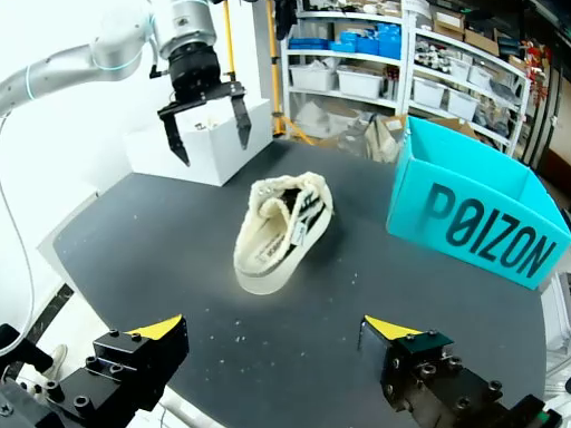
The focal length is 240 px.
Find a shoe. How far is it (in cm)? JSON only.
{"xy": [270, 241], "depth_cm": 35.7}
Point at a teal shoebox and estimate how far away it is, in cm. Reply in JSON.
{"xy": [466, 202], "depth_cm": 27.1}
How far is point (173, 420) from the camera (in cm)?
64.4
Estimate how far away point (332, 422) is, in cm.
19.9
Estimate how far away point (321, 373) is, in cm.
24.5
